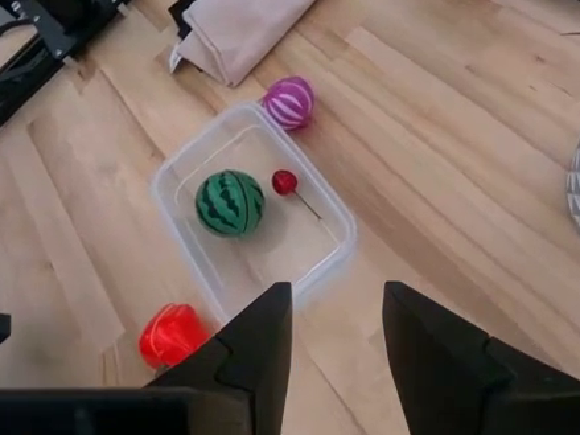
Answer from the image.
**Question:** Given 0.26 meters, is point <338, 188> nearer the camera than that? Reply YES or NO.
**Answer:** NO.

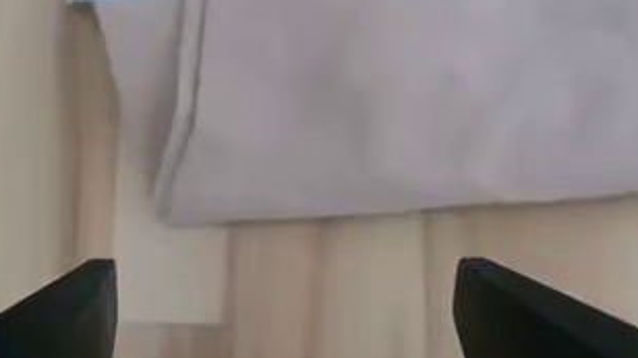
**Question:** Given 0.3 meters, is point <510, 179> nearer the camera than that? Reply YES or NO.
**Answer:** YES.

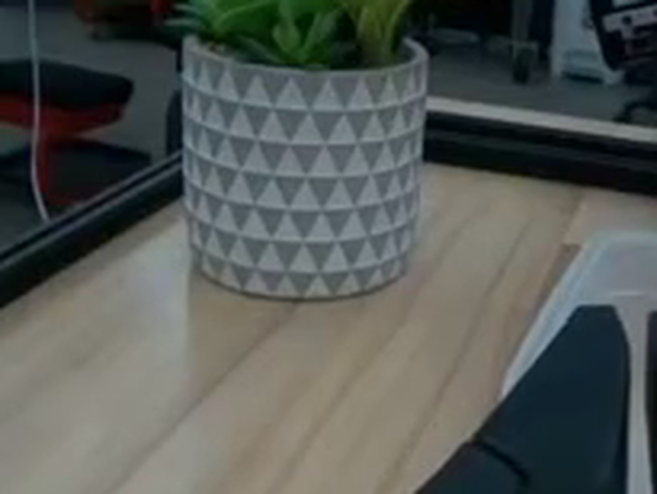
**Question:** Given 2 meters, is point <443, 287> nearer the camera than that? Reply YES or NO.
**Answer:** YES.

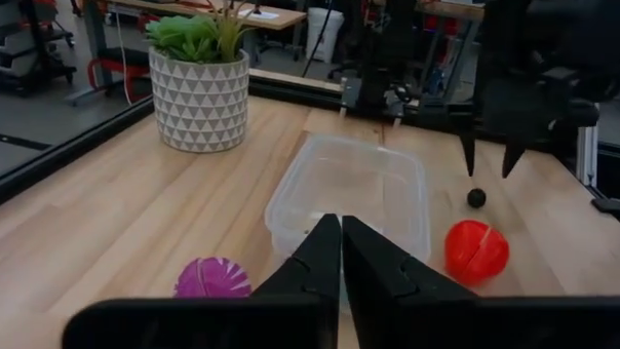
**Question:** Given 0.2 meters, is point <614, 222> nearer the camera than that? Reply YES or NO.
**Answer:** NO.

